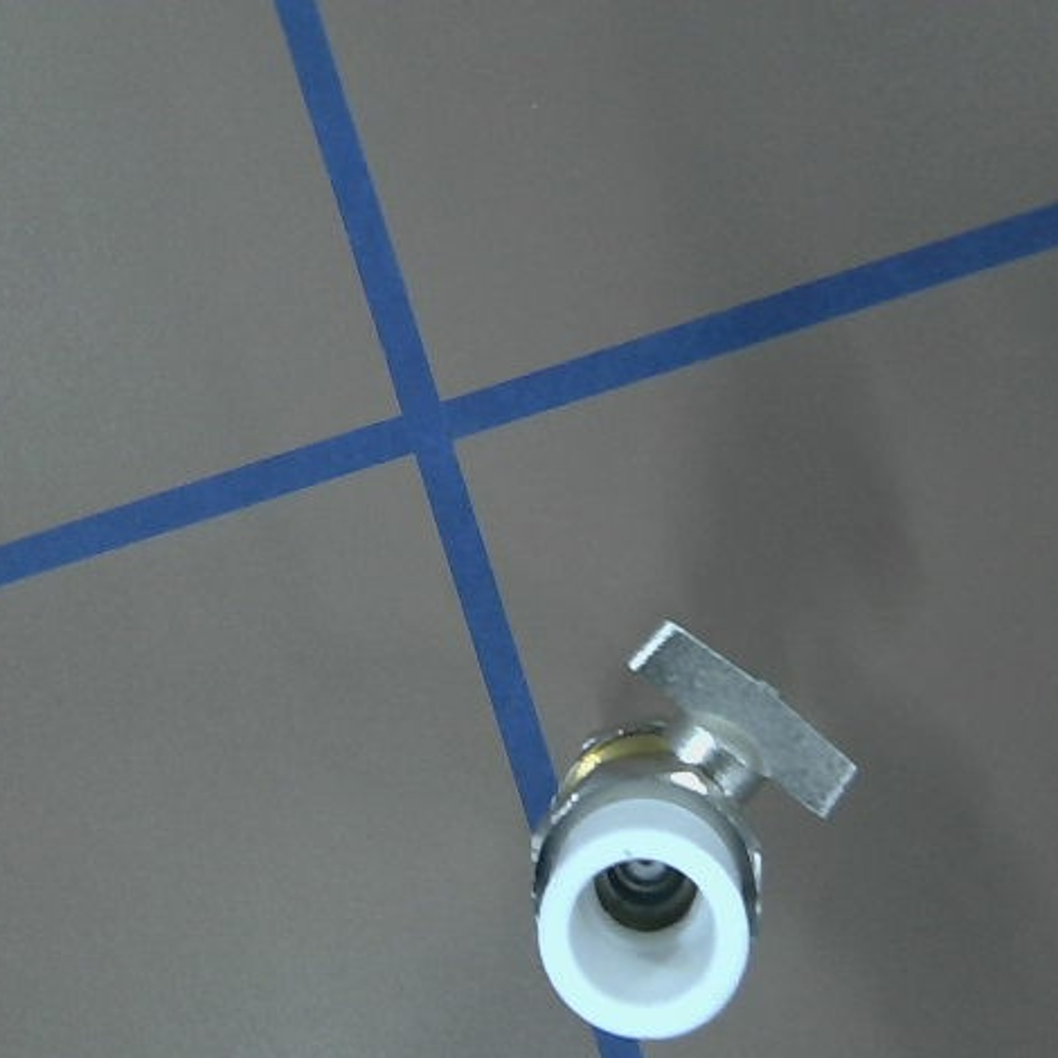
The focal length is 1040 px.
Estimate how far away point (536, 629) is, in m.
0.26
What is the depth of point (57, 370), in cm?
26.8
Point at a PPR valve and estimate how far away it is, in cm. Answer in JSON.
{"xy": [644, 845], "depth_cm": 17.1}
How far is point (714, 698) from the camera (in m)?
0.20
